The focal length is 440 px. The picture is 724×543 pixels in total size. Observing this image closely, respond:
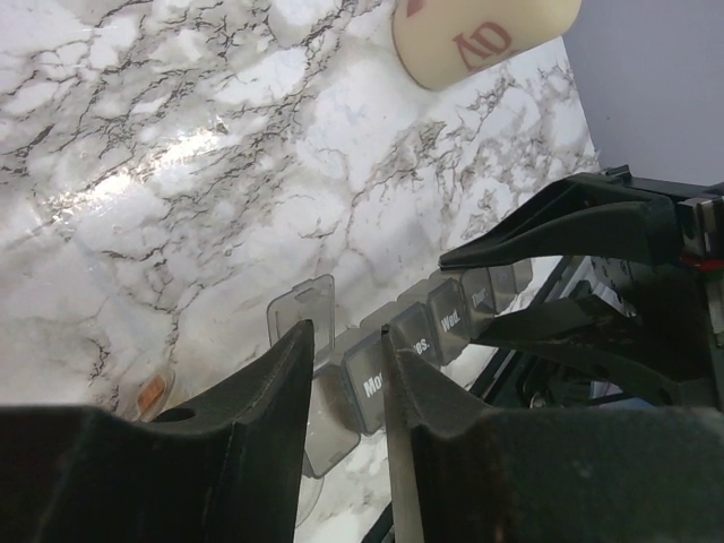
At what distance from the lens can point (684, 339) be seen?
0.17m

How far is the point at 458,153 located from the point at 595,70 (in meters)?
0.34

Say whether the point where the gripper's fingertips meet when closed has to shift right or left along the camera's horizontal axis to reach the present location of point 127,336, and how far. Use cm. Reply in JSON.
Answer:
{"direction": "left", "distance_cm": 10.9}

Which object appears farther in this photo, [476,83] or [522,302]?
[522,302]

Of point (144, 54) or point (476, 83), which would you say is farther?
point (476, 83)

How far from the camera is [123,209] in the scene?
0.21 meters

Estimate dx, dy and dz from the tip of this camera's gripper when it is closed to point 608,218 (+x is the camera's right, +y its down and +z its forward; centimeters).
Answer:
(9.6, -4.0, 1.3)

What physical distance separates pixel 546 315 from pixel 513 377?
21.9 centimetres

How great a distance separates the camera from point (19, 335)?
7.29 inches

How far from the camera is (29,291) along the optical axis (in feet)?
0.62

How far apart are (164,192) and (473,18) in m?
0.23

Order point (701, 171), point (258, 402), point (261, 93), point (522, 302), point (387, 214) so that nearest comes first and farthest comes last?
point (258, 402)
point (261, 93)
point (387, 214)
point (522, 302)
point (701, 171)

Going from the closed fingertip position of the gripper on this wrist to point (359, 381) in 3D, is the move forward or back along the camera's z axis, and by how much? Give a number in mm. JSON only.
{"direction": "forward", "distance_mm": 23}

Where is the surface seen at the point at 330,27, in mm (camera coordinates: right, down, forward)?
(-24, -172, 304)

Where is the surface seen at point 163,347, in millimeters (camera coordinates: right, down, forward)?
(-102, 36, 223)

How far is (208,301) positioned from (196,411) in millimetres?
172

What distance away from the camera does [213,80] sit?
0.25 m

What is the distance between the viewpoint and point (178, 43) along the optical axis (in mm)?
235

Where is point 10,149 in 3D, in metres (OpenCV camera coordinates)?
(-0.150, -0.054, 0.186)

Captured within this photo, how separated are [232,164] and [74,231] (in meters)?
0.09

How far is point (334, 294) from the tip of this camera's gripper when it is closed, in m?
0.14

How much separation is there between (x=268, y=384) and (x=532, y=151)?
1.544 feet

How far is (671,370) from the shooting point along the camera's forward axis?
16.9 centimetres

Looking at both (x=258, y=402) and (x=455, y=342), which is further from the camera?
(x=455, y=342)

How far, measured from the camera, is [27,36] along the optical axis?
19.2cm

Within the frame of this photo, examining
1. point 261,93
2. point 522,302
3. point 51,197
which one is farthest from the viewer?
point 522,302

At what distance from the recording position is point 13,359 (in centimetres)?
18.3
